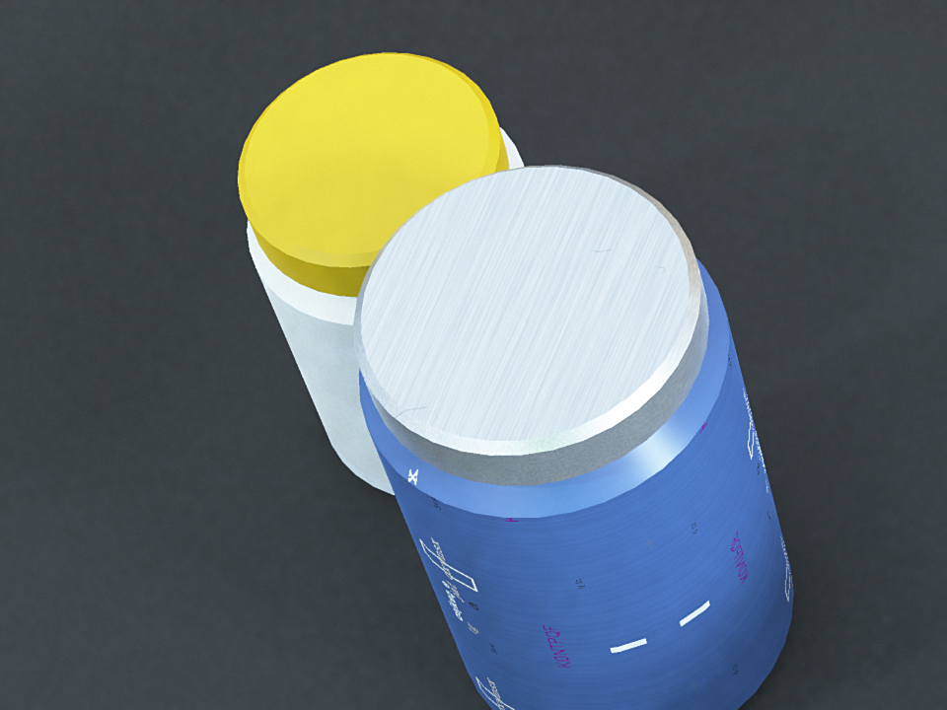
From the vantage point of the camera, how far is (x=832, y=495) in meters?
0.824

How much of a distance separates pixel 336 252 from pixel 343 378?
0.044 m

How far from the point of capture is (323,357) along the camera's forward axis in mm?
800

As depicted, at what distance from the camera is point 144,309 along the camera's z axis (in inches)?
35.22

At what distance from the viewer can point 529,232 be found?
0.725m

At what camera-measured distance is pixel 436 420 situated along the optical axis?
0.704 metres

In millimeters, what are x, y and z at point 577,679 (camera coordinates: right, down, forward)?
(22, 68, 764)

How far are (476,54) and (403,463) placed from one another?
0.723 ft

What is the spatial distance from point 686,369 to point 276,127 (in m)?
0.130

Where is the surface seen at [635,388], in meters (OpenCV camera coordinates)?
(0.031, 0.006, 0.699)

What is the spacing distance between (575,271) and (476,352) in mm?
26

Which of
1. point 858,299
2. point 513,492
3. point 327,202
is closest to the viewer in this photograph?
point 513,492

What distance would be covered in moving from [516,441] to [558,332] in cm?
2.6

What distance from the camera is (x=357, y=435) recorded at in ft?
2.705

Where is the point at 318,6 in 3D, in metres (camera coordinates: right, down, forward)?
(-0.040, -0.090, 0.939)

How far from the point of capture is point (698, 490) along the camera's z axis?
72.6 centimetres

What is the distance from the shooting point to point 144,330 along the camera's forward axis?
35.07 inches

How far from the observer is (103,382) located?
2.902 ft

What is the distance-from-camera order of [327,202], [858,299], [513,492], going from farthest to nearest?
1. [858,299]
2. [327,202]
3. [513,492]

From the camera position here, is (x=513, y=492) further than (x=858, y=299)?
No

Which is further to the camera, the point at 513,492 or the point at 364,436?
the point at 364,436

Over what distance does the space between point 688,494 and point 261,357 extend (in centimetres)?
18.3
